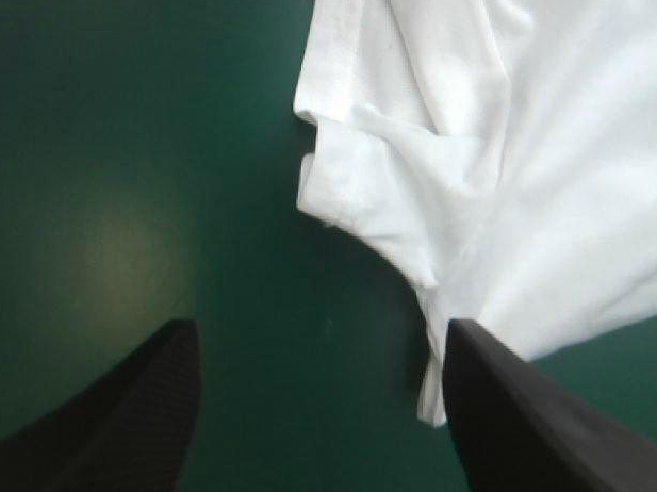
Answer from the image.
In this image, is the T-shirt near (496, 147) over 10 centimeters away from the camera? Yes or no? Yes.
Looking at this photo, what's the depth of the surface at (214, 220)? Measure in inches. 9.4 inches from the camera.
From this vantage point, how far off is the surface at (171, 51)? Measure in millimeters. Looks like 232 millimeters.
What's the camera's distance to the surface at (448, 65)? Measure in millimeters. 229 millimeters from the camera.
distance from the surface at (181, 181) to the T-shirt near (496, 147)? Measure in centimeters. Roughly 14.2 centimeters.
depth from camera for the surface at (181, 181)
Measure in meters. Approximately 0.237 meters.
